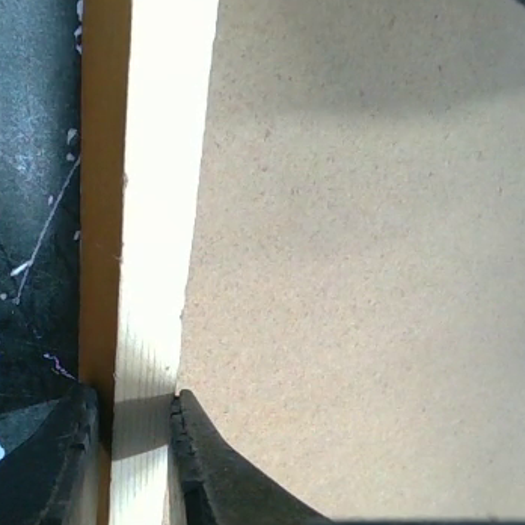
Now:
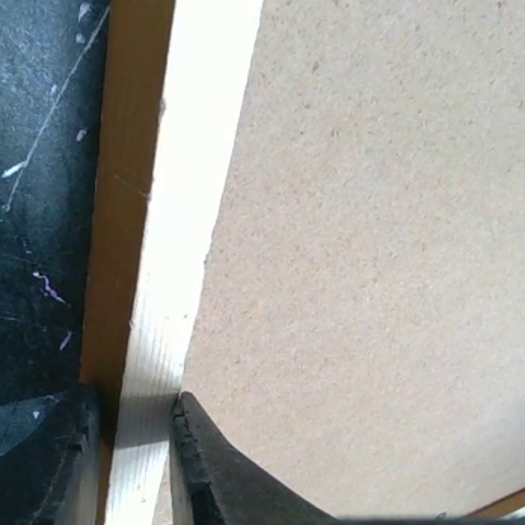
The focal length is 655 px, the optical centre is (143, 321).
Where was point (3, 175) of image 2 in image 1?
[12, 274]
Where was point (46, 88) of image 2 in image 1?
[43, 199]
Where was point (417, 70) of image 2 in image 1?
[380, 153]
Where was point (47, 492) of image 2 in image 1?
on the gripper
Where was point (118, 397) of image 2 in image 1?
moved
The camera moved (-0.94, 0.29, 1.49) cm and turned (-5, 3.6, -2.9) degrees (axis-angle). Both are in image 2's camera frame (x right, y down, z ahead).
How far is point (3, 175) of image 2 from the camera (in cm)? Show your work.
Same point in image 1: (12, 274)
Lens distortion: small
Corrected for the turn = (12, 274) rotated by (5, -3.6, 2.9) degrees = (-29, 207)
Parallax in x = -29 - 3 = -32 px
Pixels from centre = -29 - 143 = -172 px
Depth = (focal length * move right - pixels from centre * move ahead) / parallax = (655 * (-0.94) - (-172) * 1.49) / (-32) = (-615.7 - (-256.28)) / (-32) = -359.42 / (-32) = 11.2 cm
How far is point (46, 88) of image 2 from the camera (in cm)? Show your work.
Same point in image 1: (43, 199)
Lens distortion: small
Corrected for the turn = (43, 199) rotated by (5, -3.6, 2.9) degrees = (6, 131)
Parallax in y = 131 - 88 = 43 px
Pixels from centre = 131 - 321 = -190 px
Depth = (focal length * move down - pixels from centre * move ahead) / parallax = (655 * 0.29 - (-190) * 1.49) / 43 = (189.95 - (-283.1)) / 43 = 473.05 / 43 = 11.0 cm
